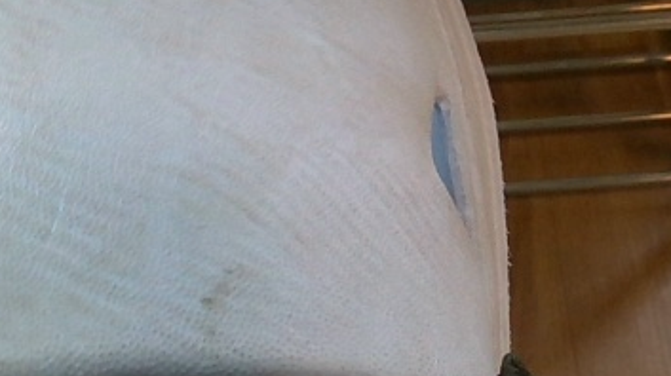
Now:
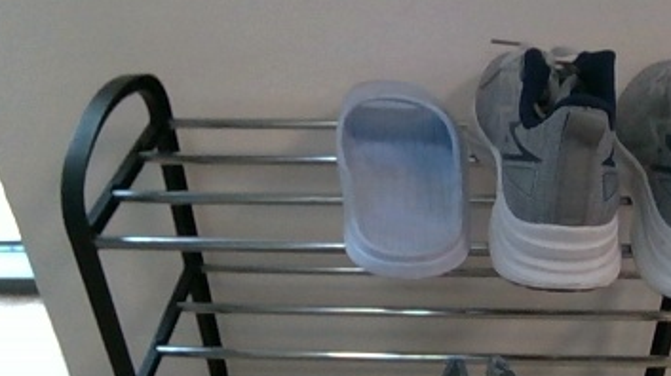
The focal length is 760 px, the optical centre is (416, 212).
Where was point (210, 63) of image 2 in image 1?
out of view
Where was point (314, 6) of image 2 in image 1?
out of view
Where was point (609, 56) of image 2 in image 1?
out of view
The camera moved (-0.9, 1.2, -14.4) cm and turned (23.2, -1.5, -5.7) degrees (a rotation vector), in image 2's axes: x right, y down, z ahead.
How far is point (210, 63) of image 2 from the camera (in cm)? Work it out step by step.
In image 1: out of view, so can't triangulate
Depth by eye: about 64.6 cm
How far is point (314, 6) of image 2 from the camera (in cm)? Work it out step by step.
In image 1: out of view, so can't triangulate
Depth by eye: about 61.5 cm
